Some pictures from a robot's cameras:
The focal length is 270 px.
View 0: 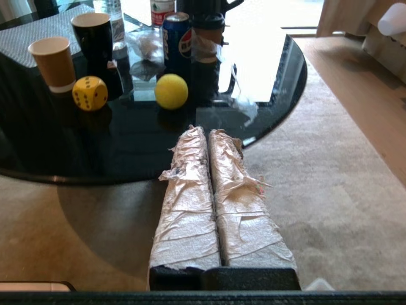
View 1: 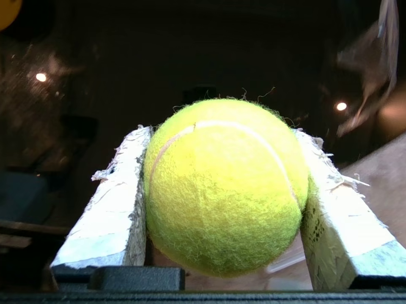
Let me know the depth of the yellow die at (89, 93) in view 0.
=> Roughly 507 mm.
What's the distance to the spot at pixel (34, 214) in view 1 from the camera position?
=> Roughly 258 mm.
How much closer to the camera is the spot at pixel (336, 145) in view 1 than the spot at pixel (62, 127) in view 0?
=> 251 mm.
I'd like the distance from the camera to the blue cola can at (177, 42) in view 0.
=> Roughly 608 mm.
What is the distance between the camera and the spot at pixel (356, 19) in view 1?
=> Roughly 221 mm.
